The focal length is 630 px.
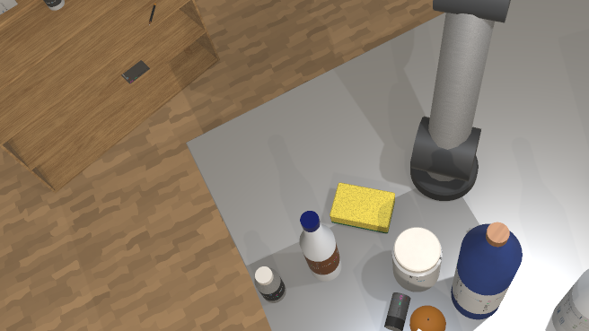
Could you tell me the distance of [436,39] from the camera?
4.546 ft

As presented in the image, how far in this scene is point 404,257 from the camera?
3.429 feet

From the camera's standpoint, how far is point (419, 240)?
3.459 ft

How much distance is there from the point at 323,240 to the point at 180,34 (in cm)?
136.6

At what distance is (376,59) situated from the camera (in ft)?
4.544

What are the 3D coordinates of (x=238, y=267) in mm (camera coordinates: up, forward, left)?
(-315, 1949, 171)

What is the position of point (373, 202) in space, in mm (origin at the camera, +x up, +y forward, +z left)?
(-70, 1191, -151)

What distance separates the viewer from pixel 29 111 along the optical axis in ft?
6.291

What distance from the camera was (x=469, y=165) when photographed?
3.594ft

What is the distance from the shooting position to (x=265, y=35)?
7.718ft

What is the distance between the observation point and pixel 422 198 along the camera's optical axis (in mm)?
1217

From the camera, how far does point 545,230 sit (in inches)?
45.33

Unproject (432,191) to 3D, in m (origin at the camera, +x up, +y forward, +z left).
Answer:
(-0.050, 1.184, -0.262)
